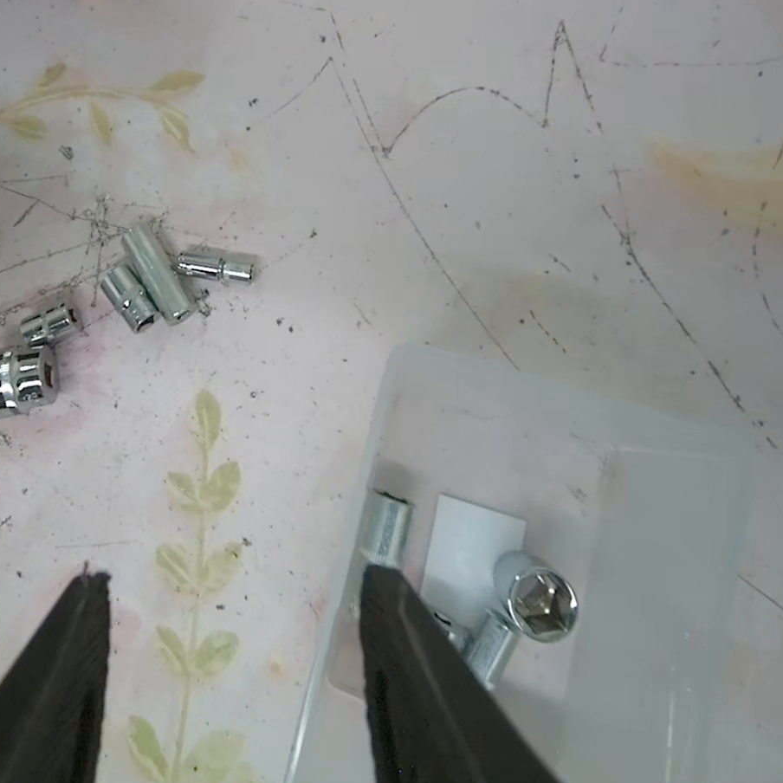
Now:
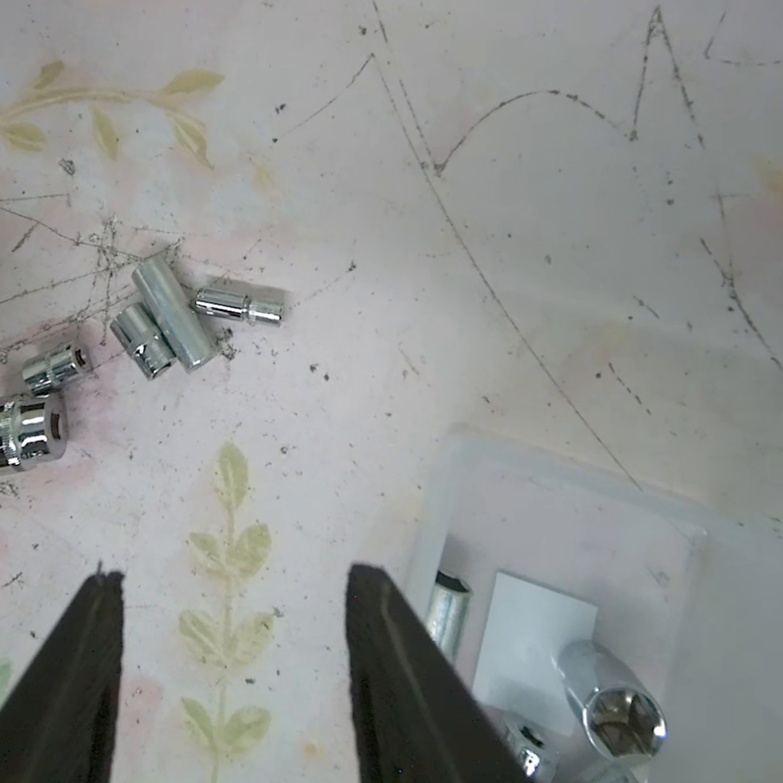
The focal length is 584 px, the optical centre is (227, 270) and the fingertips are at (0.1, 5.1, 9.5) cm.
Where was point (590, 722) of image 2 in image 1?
[517, 616]
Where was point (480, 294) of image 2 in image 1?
[421, 255]
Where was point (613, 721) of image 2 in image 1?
[539, 615]
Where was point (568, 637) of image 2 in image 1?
[501, 549]
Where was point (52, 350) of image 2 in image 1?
[48, 309]
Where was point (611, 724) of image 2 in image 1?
[537, 617]
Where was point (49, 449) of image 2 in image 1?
[43, 394]
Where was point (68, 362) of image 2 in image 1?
[62, 318]
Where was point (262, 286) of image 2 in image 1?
[235, 251]
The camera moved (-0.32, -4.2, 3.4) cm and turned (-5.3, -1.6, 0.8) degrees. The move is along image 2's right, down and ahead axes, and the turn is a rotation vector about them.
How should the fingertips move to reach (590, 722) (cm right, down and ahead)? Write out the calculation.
In image 1: (517, 616)
Lens distortion: small
Without the rotation = (517, 616) rotated by (5.3, 1.6, -0.8) degrees = (527, 547)
Shift in y = 547 - 722 = -175 px
Pixels from centre = 547 - 270 = 277 px
Depth = (focal length * move down - pixels from centre * move ahead) / shift = (584 * (-4.2) - 277 * 3.4) / (-175) = (-2452.8 - 941.8) / (-175) = -3394.6 / (-175) = 19.4 cm
Right of the camera ≈ 12.1 cm
Down from the camera ≈ 14.1 cm
From the fingertips = (right, down, depth) - fingertips = (12.1, 14.1, 19.4) - (0.1, 5.1, 9.5) = (12.0, 9.0, 9.9) cm
Would the fingertips close on that exact spot? no
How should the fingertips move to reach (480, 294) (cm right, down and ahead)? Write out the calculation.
In image 1: (421, 255)
Lens distortion: small
Without the rotation = (421, 255) rotated by (5.3, 1.6, -0.8) degrees = (440, 197)
Shift in y = 197 - 294 = -97 px
Pixels from centre = 197 - 270 = -73 px
Depth = (focal length * move down - pixels from centre * move ahead) / shift = (584 * (-4.2) - (-73) * 3.4) / (-97) = (-2452.8 - (-248.2)) / (-97) = -2204.6 / (-97) = 22.7 cm
Right of the camera = (x - centre x) * depth / focal length = (480 - 227) * 22.7 / 584 = 9.8 cm
Down from the camera = (y - centre y) * depth / focal length = (294 - 270) * 22.7 / 584 = 0.9 cm
From the fingertips = (right, down, depth) - fingertips = (9.8, 0.9, 22.7) - (0.1, 5.1, 9.5) = (9.7, -4.2, 13.2) cm
Would the fingertips close on that exact spot? no
